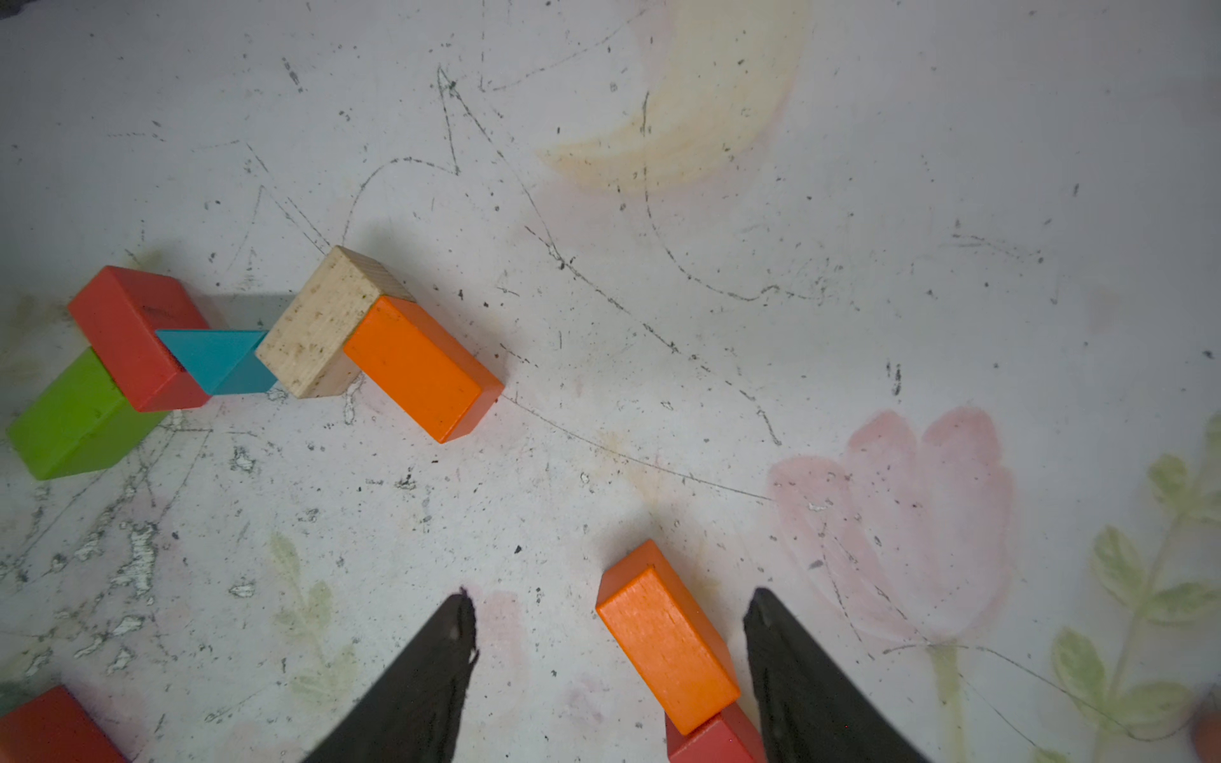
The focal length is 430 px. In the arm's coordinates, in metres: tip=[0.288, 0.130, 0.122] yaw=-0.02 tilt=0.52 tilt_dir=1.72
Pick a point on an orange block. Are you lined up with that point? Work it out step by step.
Orange block: at (400, 345)
Spot straight below the gripper: (628, 502)
Error right in the image ≈ -0.097 m
Error up in the image ≈ 0.065 m
Image right, in the arm's axes = (cos(yaw), sin(yaw)) = (cos(-0.02), sin(-0.02)) = (1.000, -0.020)
Image up, in the arm's axes = (-sin(yaw), cos(yaw)) = (0.020, 1.000)
Move = error right × image right + error up × image up = -0.097 × (1.000, -0.020) + 0.065 × (0.020, 1.000) = (-0.096, 0.067) m
Goal = tip + move = (0.288, 0.130) + (-0.096, 0.067) = (0.192, 0.197) m
Distance to move = √((-0.096)² + 0.067²) = 0.117 m
Lined up (within 0.02 m)? 0.117 ≥ 0.02, so no
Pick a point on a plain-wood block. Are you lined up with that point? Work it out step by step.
Plain-wood block: at (299, 351)
Spot straight below the gripper: (628, 502)
Error right in the image ≈ -0.144 m
Error up in the image ≈ 0.063 m
Image right, in the arm's axes = (cos(yaw), sin(yaw)) = (cos(-0.02), sin(-0.02)) = (1.000, -0.020)
Image up, in the arm's axes = (-sin(yaw), cos(yaw)) = (0.020, 1.000)
Move = error right × image right + error up × image up = -0.144 × (1.000, -0.020) + 0.063 × (0.020, 1.000) = (-0.143, 0.066) m
Goal = tip + move = (0.288, 0.130) + (-0.143, 0.066) = (0.145, 0.196) m
Distance to move = √((-0.143)² + 0.066²) = 0.157 m
Lined up (within 0.02 m)? 0.157 ≥ 0.02, so no
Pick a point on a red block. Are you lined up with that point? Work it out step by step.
Red block: at (129, 303)
Spot straight below the gripper: (628, 502)
Error right in the image ≈ -0.226 m
Error up in the image ≈ 0.083 m
Image right, in the arm's axes = (cos(yaw), sin(yaw)) = (cos(-0.02), sin(-0.02)) = (1.000, -0.020)
Image up, in the arm's axes = (-sin(yaw), cos(yaw)) = (0.020, 1.000)
Move = error right × image right + error up × image up = -0.226 × (1.000, -0.020) + 0.083 × (0.020, 1.000) = (-0.224, 0.088) m
Goal = tip + move = (0.288, 0.130) + (-0.224, 0.088) = (0.064, 0.218) m
Distance to move = √((-0.224)² + 0.088²) = 0.241 m
Lined up (within 0.02 m)? 0.241 ≥ 0.02, so no
